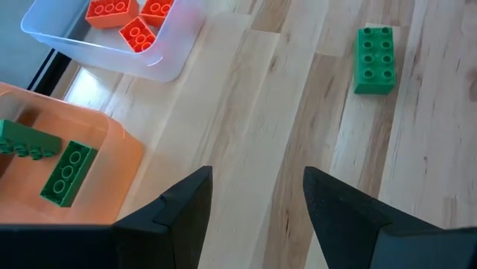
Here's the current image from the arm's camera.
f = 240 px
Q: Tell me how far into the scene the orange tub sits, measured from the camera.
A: about 27.9 cm
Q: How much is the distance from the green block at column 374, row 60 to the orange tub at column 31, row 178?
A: about 39.2 cm
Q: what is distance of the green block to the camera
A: about 22.4 cm
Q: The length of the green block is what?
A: about 6.6 cm
